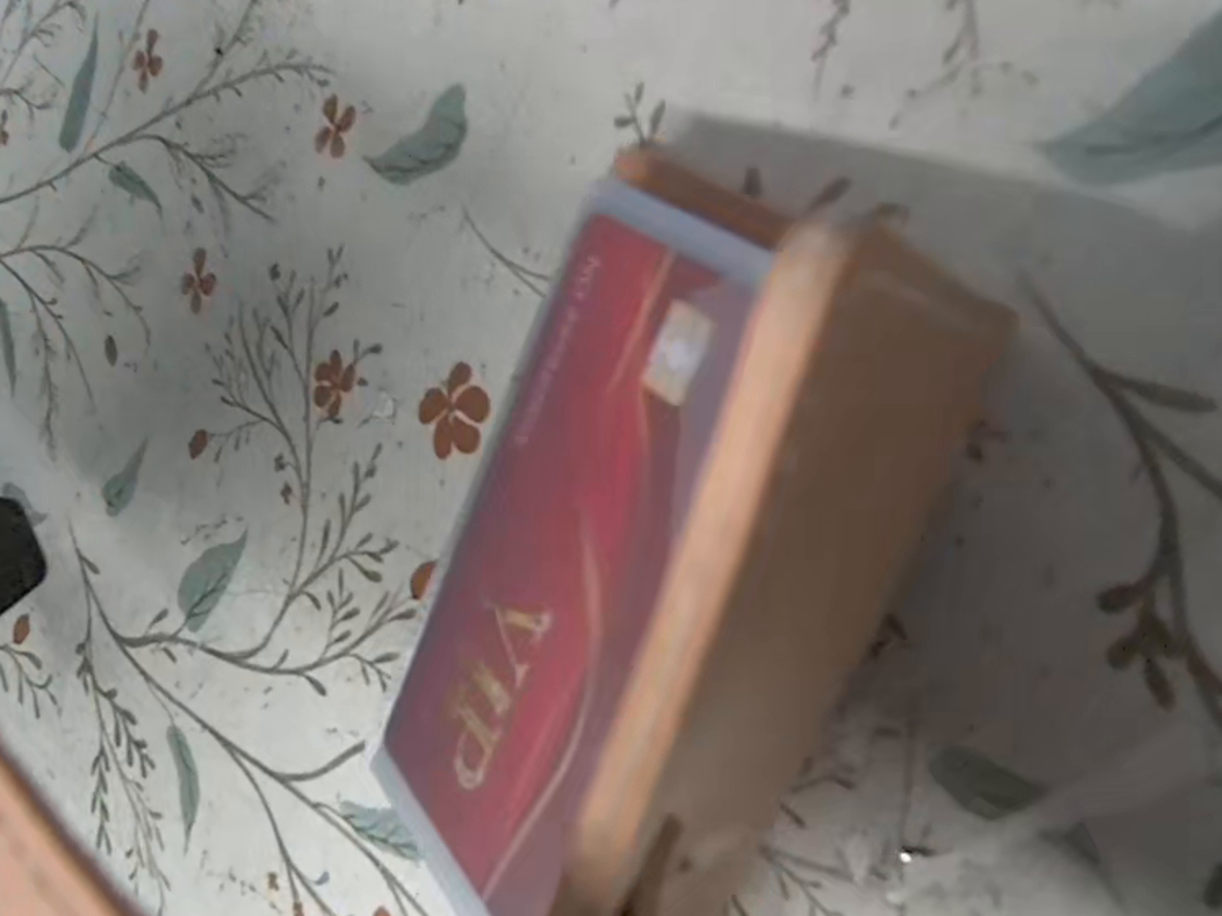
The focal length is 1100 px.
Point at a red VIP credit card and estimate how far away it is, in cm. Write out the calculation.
Pixel: (555, 565)
Edge pixels: (447, 877), (677, 209)
Apparent size = sqrt((677 - 447)^2 + (877 - 209)^2) = 706 px
Physical size: about 9.5 cm
Distance = focal length * physical size / apparent size = 1100 * 9.5 / 706 = 14.8 cm
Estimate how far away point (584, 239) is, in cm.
15.9
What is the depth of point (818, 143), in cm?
15.4
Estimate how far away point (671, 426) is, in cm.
14.1
